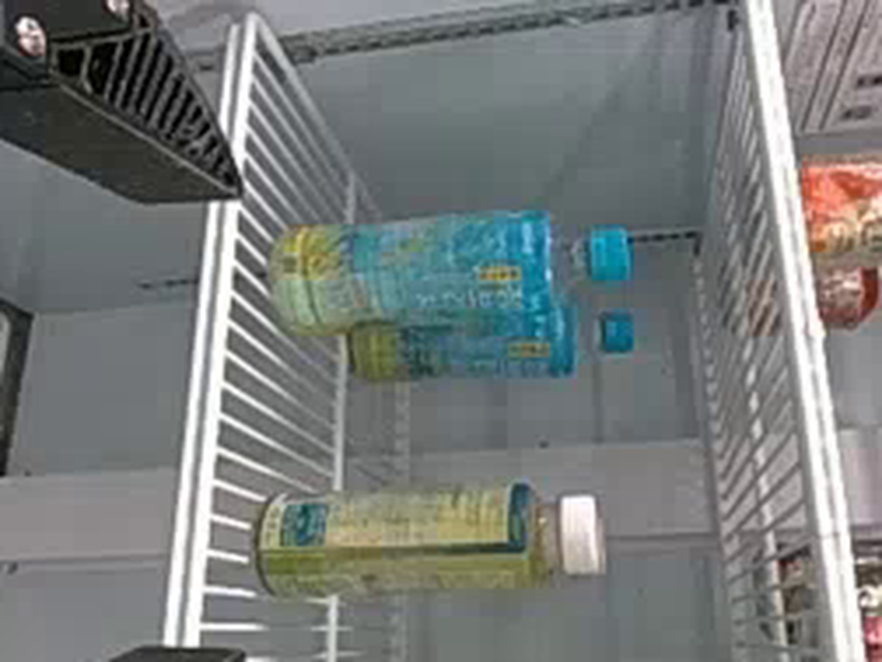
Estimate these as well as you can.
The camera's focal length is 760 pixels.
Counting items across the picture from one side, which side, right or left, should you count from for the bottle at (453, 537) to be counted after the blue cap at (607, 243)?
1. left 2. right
2.
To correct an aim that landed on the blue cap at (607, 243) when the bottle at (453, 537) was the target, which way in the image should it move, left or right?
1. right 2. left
2.
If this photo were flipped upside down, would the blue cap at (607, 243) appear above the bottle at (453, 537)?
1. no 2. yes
1.
